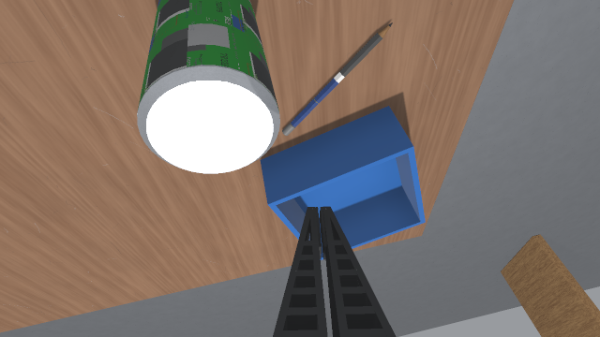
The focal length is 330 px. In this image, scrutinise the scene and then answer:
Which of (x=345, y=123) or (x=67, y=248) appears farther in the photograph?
(x=67, y=248)

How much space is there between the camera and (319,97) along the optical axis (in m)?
0.300

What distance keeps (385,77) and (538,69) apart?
1.268m

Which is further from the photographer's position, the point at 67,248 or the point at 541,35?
the point at 541,35

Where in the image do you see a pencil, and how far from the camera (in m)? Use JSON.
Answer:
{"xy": [337, 80], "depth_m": 0.289}

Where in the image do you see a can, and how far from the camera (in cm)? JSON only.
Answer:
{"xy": [207, 87], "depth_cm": 13.9}

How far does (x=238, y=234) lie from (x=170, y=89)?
342 mm

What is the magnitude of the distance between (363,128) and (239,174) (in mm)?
142

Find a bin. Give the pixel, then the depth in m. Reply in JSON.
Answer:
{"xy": [356, 196], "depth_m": 0.436}

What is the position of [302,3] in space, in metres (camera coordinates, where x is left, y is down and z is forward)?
(-0.002, -0.120, 0.241)

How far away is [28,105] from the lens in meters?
0.257

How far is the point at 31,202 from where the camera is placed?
1.094ft

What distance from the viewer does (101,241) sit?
403 mm

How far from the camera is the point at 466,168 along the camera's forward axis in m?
1.637

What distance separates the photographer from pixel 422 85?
32.2 centimetres

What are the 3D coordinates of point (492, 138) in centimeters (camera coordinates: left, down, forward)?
(-86.8, -13.7, 149.3)

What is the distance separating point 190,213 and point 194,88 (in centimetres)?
28.9

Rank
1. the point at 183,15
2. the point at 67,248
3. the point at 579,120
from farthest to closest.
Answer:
the point at 579,120 → the point at 67,248 → the point at 183,15

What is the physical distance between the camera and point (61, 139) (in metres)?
0.285

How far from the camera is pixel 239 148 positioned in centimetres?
16.8
